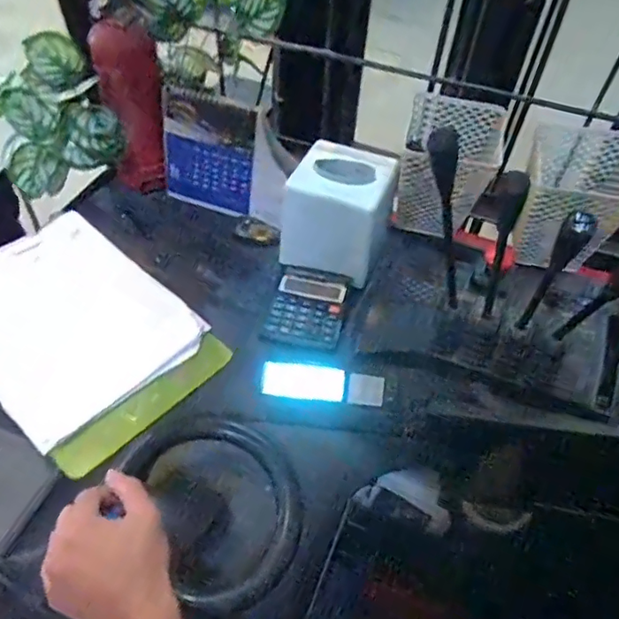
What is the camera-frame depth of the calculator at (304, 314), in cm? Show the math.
Edges: (271, 302), (344, 316)
True span across the view ≈ 9.7 cm
Span in the image = √((344 - 271)² + (316 - 302)²) = 74 px
Focal length ≈ 540 px
Distance from the camera = focal length · true span / span in the image = 540 · 9.7 / 74 = 70.8 cm
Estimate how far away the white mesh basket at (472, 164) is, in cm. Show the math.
Edges: (462, 99), (434, 236)
True span across the view ≈ 18.3 cm
Span in the image = √((462 - 434)² + (236 - 99)²) = 140 px
Distance from the camera = focal length · true span / span in the image = 540 · 18.3 / 140 = 70.6 cm
